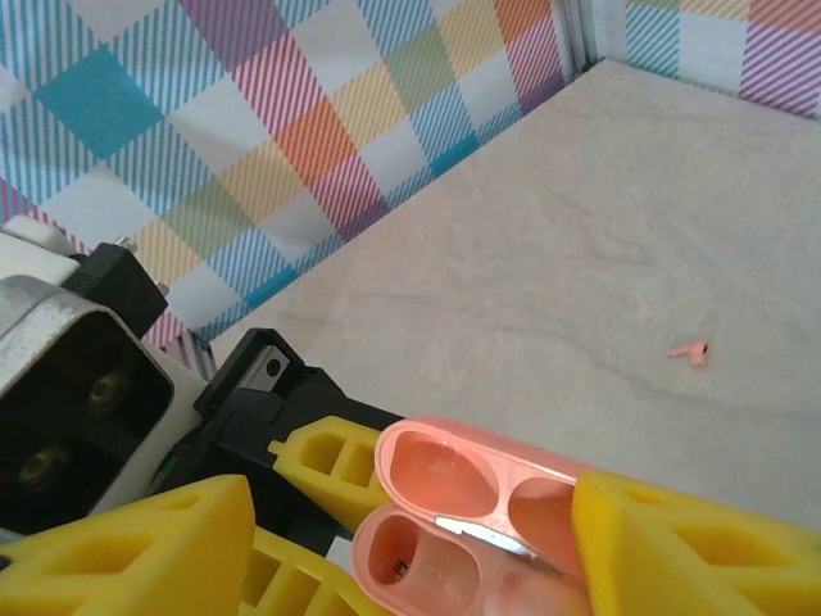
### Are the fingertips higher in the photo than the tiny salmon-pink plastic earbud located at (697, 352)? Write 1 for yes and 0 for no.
0.

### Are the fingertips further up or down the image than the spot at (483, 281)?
In the image, the fingertips appear further down.

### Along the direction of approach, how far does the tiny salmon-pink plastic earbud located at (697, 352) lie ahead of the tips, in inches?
Roughly 11.5 in ahead of the tips.

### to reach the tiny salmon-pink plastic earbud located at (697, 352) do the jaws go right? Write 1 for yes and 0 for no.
1

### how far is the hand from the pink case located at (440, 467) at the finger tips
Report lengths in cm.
1.7 cm.

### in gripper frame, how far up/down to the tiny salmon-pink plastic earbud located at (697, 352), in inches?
It's 5.6 in down.

